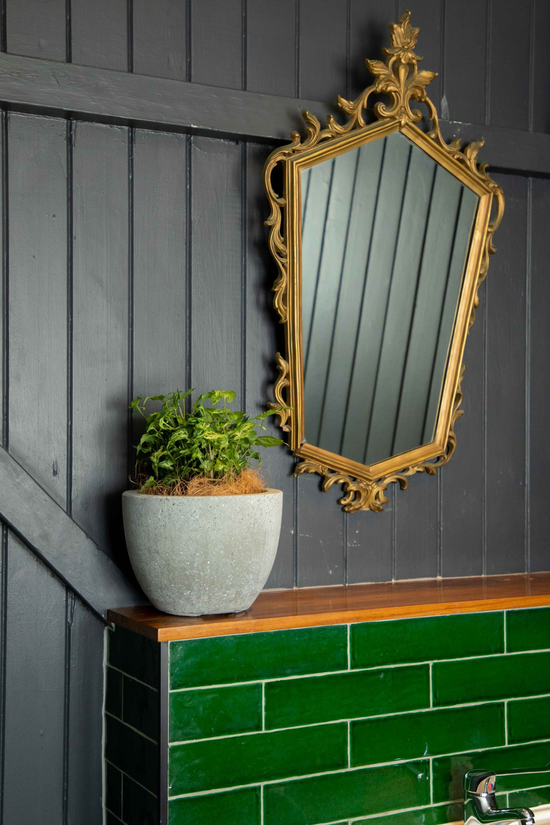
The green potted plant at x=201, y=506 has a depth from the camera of 152.1 centimetres.
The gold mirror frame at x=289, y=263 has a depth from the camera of 175.8 centimetres.
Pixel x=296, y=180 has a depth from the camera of 175.0 centimetres.
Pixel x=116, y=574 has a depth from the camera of 167.5 centimetres.
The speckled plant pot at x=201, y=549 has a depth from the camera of 152.2 centimetres.
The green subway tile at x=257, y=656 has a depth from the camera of 154.1 centimetres.
